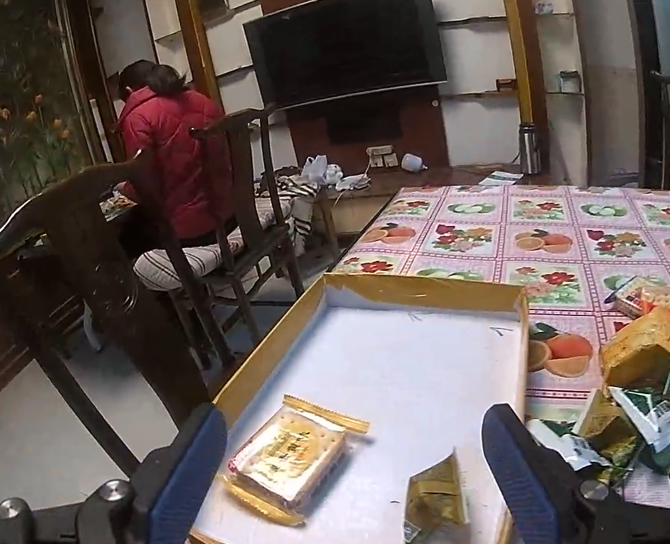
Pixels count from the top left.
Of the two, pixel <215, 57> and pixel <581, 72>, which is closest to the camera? pixel <581, 72>
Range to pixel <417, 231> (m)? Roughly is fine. 0.6
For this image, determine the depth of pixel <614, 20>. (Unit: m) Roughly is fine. 1.5
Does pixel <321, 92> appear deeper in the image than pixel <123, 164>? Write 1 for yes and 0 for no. 1
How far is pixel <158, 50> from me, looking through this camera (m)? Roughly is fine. 2.6
